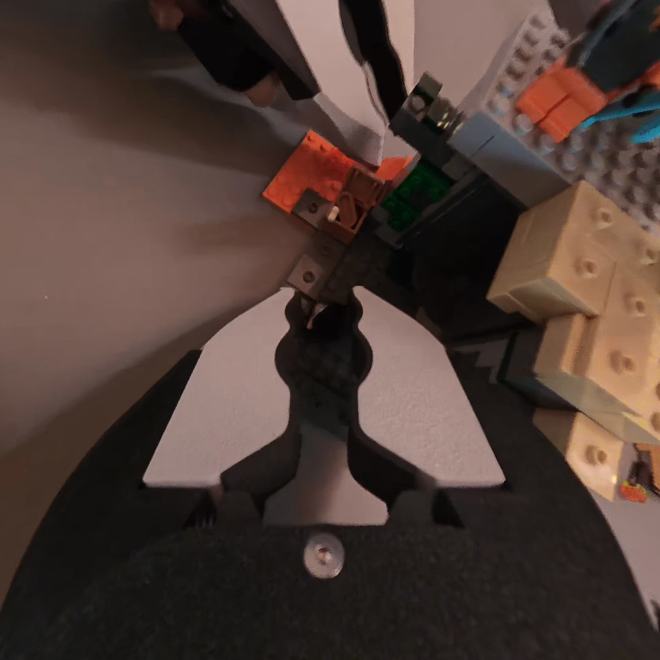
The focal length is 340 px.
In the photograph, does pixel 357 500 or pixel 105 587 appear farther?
pixel 357 500

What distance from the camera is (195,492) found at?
0.205 feet

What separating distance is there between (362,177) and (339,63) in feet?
0.140

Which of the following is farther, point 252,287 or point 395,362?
point 252,287

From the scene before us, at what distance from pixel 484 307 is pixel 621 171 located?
0.192 feet

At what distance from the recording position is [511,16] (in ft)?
0.813

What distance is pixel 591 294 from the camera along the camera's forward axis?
0.265ft

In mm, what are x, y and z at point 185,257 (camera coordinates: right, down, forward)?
(-65, -33, 150)

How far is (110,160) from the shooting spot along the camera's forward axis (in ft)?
0.478

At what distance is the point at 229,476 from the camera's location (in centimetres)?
6.5

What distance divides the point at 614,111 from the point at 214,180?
0.147m

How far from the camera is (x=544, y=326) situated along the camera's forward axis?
3.65 inches

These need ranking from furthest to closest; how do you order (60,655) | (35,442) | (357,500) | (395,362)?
(357,500)
(35,442)
(395,362)
(60,655)

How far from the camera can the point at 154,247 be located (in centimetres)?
14.6

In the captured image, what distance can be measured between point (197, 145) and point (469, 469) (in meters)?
0.173

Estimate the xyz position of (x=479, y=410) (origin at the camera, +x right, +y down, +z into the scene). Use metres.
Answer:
(0.033, 0.018, 0.079)

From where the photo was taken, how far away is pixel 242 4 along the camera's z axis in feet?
0.314

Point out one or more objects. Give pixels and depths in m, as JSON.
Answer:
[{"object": "orange plate", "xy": [304, 176], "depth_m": 0.171}, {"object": "dark grey base plate", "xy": [352, 264], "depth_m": 0.168}]
